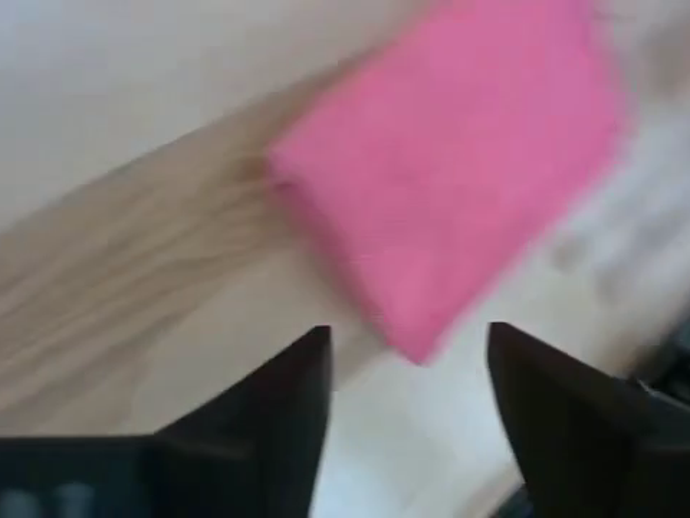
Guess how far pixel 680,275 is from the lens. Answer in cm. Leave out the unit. 29.4
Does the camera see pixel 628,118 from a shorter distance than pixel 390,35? No.
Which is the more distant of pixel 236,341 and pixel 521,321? pixel 521,321
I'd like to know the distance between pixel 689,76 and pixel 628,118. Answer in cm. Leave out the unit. 6.0
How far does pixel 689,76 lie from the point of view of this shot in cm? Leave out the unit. 25.4
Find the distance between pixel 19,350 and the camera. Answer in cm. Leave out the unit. 12.6
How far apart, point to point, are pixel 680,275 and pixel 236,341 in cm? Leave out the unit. 29.2
